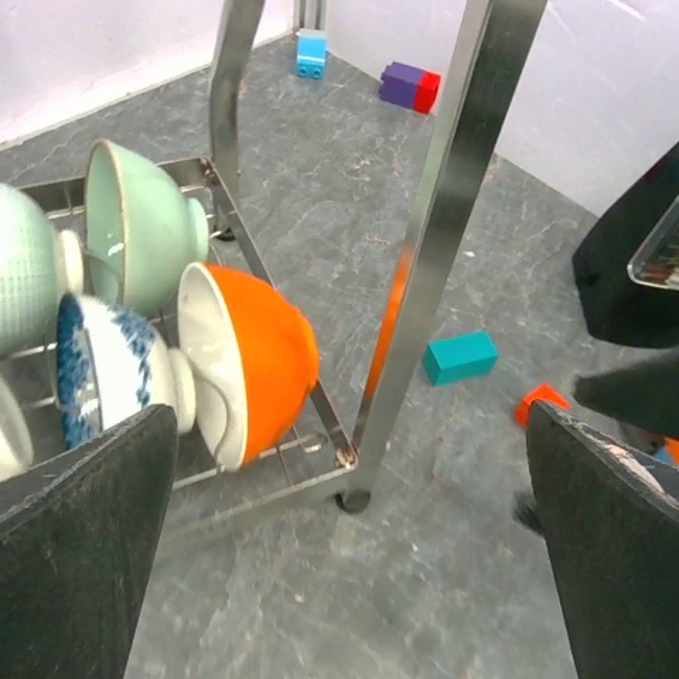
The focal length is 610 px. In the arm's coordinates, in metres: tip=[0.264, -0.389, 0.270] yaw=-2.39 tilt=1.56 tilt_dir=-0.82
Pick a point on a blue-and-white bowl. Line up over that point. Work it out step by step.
Blue-and-white bowl: pixel (120, 374)
Spot straight below the gripper: (297, 653)
Gap right in the image ≈ -0.096 m
Gap up in the image ≈ 0.091 m
Image right, in the arm's axes = (cos(yaw), sin(yaw)) = (cos(-2.39), sin(-2.39)) = (-0.731, -0.683)
Image up, in the arm's axes = (-sin(yaw), cos(yaw)) = (0.683, -0.731)
Move = gap right × image right + gap up × image up = -0.096 × (-0.731, -0.683) + 0.091 × (0.683, -0.731) = (0.132, -0.001) m
New position = tip + move = (0.264, -0.389) + (0.132, -0.001) = (0.396, -0.390) m
Length of the move = √(0.132² + (-0.001)²) = 0.132 m
Lined up before the move (within 0.02 m)? 0.132 ≥ 0.02, so no
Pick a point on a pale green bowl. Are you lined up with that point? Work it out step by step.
Pale green bowl: pixel (146, 222)
Spot straight below the gripper: (297, 653)
Gap right in the image ≈ -0.107 m
Gap up in the image ≈ 0.199 m
Image right, in the arm's axes = (cos(yaw), sin(yaw)) = (cos(-2.39), sin(-2.39)) = (-0.731, -0.683)
Image up, in the arm's axes = (-sin(yaw), cos(yaw)) = (0.683, -0.731)
Move = gap right × image right + gap up × image up = -0.107 × (-0.731, -0.683) + 0.199 × (0.683, -0.731) = (0.214, -0.072) m
New position = tip + move = (0.264, -0.389) + (0.214, -0.072) = (0.478, -0.461) m
Length of the move = √(0.214² + (-0.072)²) = 0.226 m
Lined up (within 0.02 m)? 0.226 ≥ 0.02, so no
